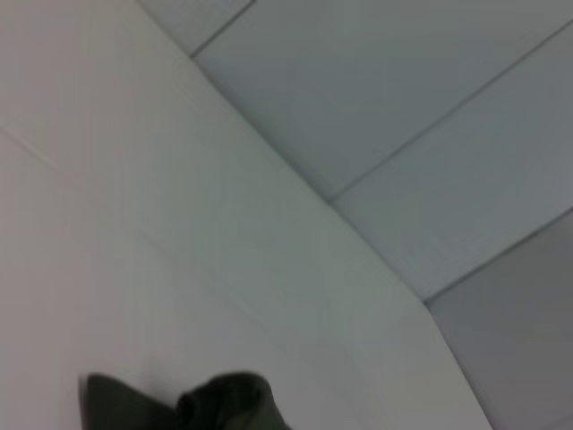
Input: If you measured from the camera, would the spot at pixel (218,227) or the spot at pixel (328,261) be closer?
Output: The spot at pixel (218,227).
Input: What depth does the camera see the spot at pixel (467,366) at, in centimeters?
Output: Approx. 106.3 cm.
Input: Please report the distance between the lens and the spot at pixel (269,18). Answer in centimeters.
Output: Approx. 84.9 cm.
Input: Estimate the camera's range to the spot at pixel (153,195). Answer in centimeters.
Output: Approx. 42.3 cm.
